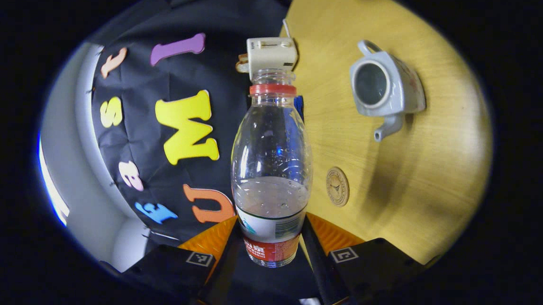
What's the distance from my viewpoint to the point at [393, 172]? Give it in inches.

~5.6 inches

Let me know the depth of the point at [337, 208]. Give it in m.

~0.300 meters

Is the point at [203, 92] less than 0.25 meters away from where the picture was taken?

no

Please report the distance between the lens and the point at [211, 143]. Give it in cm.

~59.8 centimeters

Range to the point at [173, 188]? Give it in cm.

~68.4 centimeters

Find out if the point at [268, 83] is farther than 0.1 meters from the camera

no

